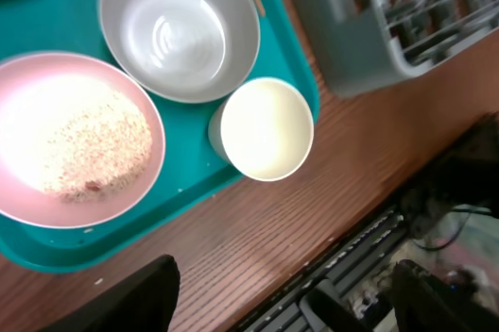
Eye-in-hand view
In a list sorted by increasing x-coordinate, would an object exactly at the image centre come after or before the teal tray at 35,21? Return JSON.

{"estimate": "after"}

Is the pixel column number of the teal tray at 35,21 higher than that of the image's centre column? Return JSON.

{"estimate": "no"}

